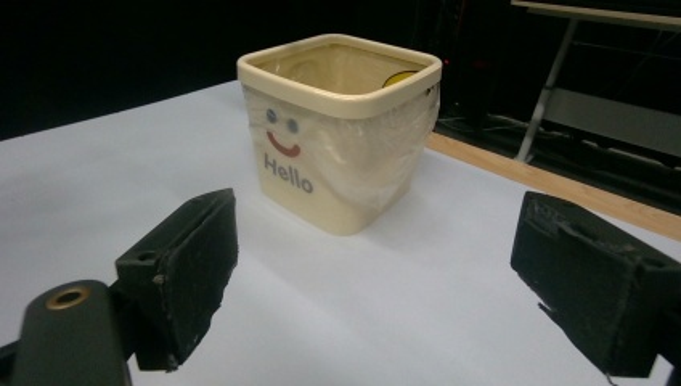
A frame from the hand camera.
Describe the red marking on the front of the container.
a curved smiling mouth
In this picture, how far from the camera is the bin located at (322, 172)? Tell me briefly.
Maybe 31.2 cm.
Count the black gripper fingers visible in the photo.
There are two black gripper fingers.
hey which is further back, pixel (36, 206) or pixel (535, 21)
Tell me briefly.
Pixel (535, 21) is more distant.
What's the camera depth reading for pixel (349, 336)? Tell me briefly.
That's 26.3 cm.
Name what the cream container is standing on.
a white table surface
